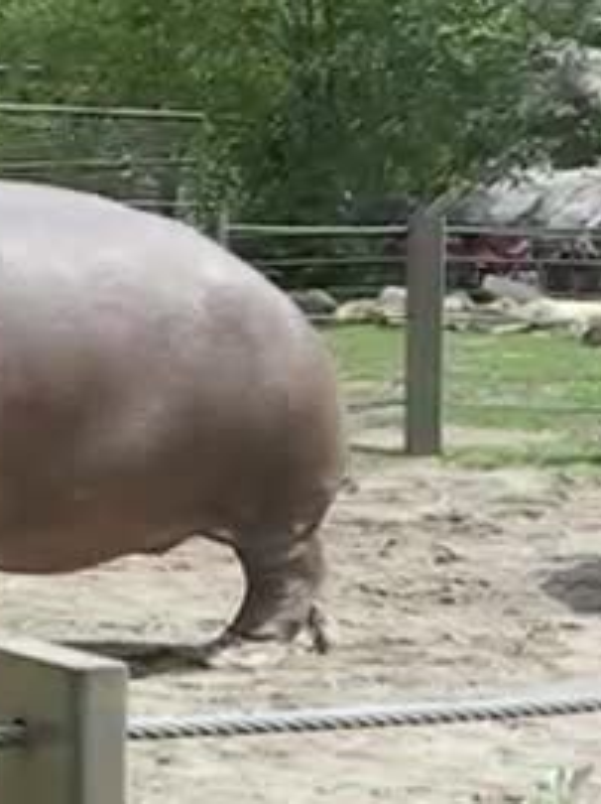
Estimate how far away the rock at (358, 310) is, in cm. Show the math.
Opposite edges: (332, 315), (384, 315)
Actual size ≈ 35.4 cm
Apparent size = 384 - 332 = 52 px
Focal length ≈ 2980 px
Depth = focal length * actual size / apparent size = 2980 * 35.4 / 52 = 2028.7 cm
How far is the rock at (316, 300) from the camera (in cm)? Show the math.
Opposite edges: (294, 301), (338, 302)
Actual size ≈ 29.7 cm
Apparent size = sqrt((338 - 294)^2 + (302 - 301)^2) = 44 px
Depth = focal length * actual size / apparent size = 2980 * 29.7 / 44 = 2011.5 cm
